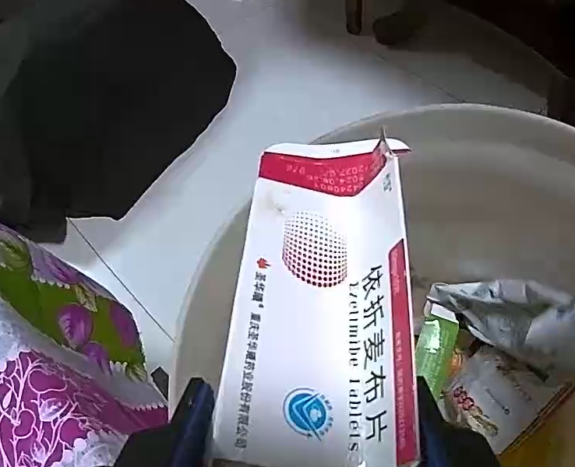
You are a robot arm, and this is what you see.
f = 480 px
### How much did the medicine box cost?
Can't tell from the photo

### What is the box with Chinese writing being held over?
A pale bin with wrappers in it

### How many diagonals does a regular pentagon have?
Five

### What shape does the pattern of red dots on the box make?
A circle

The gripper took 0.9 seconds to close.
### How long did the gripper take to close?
It took 0.9 seconds to close.

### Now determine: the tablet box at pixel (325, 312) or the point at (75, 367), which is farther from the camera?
point at (75, 367)

